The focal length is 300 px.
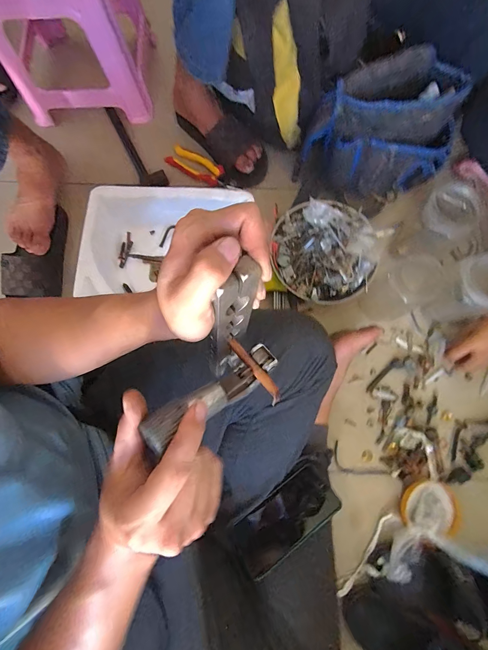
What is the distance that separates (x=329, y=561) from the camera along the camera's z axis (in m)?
0.411

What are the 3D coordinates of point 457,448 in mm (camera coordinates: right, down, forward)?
(401, 233, 558)

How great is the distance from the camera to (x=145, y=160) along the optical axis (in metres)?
0.805

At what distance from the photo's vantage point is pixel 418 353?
598mm

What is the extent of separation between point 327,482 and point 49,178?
0.793 meters

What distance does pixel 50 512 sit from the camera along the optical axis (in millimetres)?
276

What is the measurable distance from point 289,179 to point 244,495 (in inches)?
25.76

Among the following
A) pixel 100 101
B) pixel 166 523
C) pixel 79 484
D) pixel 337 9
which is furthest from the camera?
pixel 100 101

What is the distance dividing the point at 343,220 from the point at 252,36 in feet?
1.121

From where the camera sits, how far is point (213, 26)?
19.90 inches

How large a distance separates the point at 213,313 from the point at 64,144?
84.6cm

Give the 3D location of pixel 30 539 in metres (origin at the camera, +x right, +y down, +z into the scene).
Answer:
(-0.184, 0.186, 0.257)

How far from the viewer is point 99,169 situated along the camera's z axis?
2.666ft

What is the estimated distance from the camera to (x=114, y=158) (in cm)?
79.7

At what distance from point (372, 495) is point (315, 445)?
0.552 feet

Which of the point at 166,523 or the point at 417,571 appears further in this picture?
the point at 417,571

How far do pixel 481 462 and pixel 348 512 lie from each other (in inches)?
10.05

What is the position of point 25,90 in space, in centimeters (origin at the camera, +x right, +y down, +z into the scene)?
(-48.9, -52.4, 66.4)

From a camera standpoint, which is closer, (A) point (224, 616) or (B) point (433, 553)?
(A) point (224, 616)

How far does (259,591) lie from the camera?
40.4 cm

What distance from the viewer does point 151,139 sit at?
2.510 ft

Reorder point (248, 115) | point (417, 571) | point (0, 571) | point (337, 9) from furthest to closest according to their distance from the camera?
1. point (248, 115)
2. point (417, 571)
3. point (337, 9)
4. point (0, 571)
